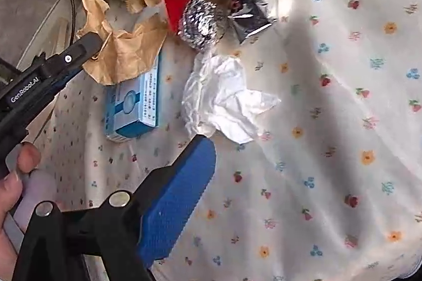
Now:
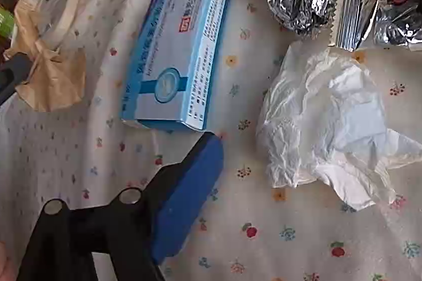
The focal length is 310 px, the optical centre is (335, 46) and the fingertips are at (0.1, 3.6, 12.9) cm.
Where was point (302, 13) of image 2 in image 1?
[196, 36]
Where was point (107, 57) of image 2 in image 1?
[91, 103]
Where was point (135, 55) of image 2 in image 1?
[109, 93]
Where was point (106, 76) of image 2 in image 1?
[93, 116]
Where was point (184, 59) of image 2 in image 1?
[137, 82]
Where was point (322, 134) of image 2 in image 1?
[209, 98]
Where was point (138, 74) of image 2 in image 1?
[112, 103]
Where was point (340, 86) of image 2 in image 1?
[221, 71]
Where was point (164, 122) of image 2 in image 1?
[130, 126]
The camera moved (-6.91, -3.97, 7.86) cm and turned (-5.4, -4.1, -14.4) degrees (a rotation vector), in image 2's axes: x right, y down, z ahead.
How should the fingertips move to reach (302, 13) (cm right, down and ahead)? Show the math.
In image 1: (196, 36)
Lens distortion: too large to triangulate
Depth by eye ≈ 15.2 cm
Right of the camera = (x − centre x) × depth / focal length = (302 − 335) × 15.2 / 310 = -1.6 cm
Down from the camera = (y − centre y) × depth / focal length = (13 − 46) × 15.2 / 310 = -1.6 cm
From the fingertips = (right, down, depth) − fingertips = (-1.6, -1.6, 15.2) − (0.1, 3.6, 12.9) = (-1.7, -5.2, 2.3) cm
Between the fingers? no
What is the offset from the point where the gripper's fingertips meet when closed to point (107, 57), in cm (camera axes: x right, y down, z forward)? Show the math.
In image 1: (91, 103)
Lens distortion: too large to triangulate
Depth by eye ≈ 21.7 cm
Right of the camera ≈ -19.9 cm
Down from the camera ≈ 0.9 cm
From the fingertips = (right, down, depth) − fingertips = (-19.9, 0.9, 21.7) − (0.1, 3.6, 12.9) = (-20.0, -2.7, 8.8) cm
Between the fingers? no
